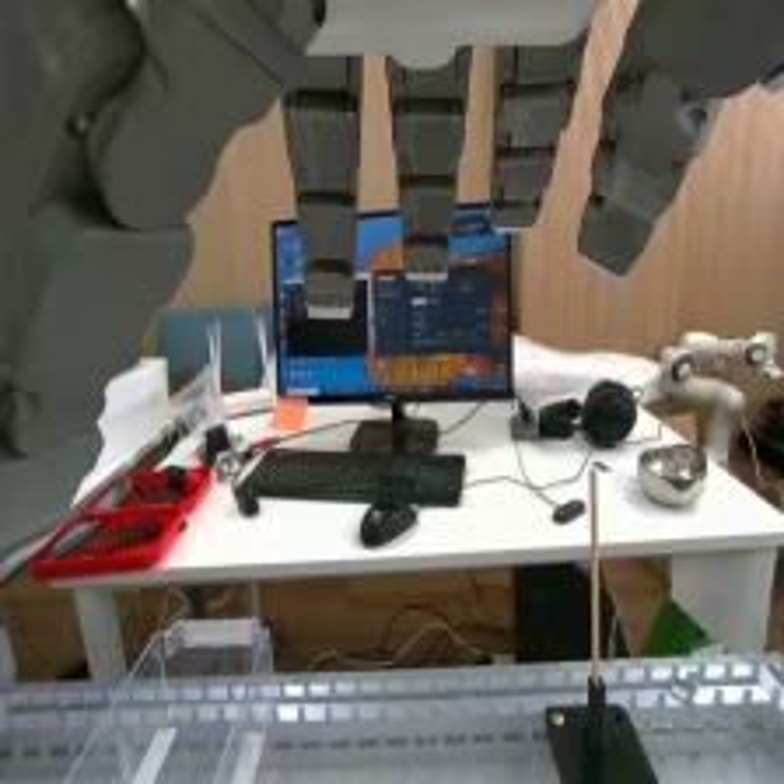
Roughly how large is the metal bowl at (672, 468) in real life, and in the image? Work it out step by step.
Physical span ~ 10.1 cm
Edge pixels: (672, 446), (672, 505)
Span in pixels = 505 - 446 = 59 px
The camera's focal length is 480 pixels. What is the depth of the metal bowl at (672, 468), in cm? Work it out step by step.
Depth = focal length * physical span / span in pixels = 480 * 10.1 / 59 = 82.2 cm
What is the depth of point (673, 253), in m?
2.59
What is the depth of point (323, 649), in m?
1.73
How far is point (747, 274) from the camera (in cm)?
263.3
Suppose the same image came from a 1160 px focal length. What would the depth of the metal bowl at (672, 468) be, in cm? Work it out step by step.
Depth = focal length * physical span / span in pixels = 1160 * 10.1 / 59 = 198.6 cm
